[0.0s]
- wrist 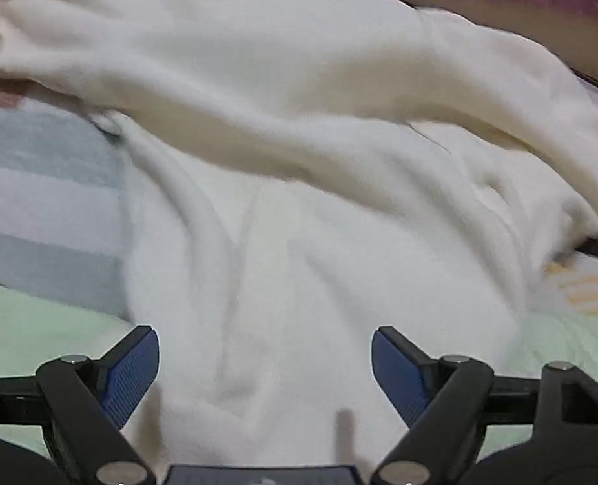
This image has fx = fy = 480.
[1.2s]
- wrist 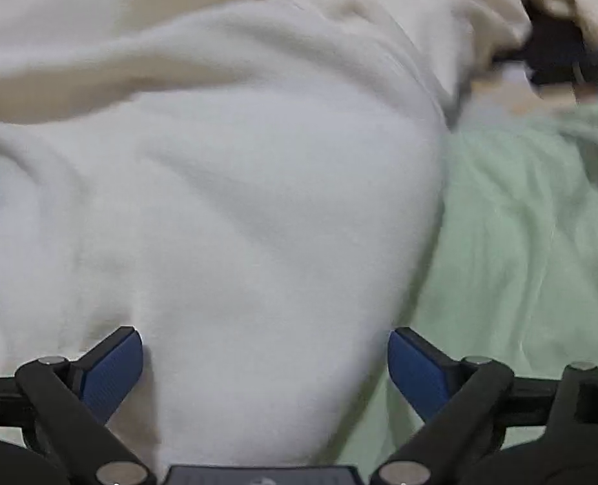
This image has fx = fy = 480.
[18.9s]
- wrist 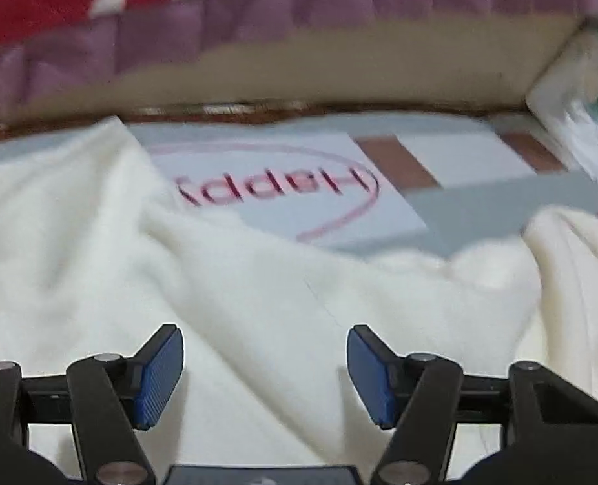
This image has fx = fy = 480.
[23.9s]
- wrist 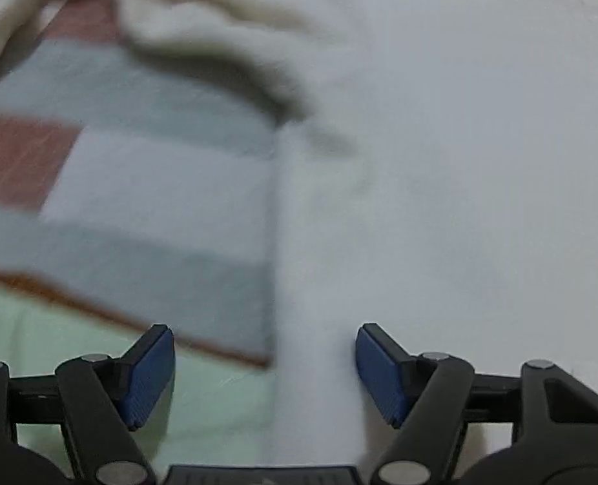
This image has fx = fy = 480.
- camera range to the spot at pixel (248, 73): 260 mm.
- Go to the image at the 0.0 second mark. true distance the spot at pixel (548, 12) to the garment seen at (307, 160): 559 mm.
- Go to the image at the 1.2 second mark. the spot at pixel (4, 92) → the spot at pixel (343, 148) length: 223 mm.
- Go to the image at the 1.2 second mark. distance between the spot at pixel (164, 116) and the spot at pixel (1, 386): 167 mm.
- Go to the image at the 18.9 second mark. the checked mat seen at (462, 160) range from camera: 391 mm.
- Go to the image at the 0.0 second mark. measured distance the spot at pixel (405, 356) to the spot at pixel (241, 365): 116 mm.
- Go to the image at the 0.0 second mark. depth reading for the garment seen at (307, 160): 285 mm.
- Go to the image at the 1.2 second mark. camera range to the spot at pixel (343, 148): 191 mm.
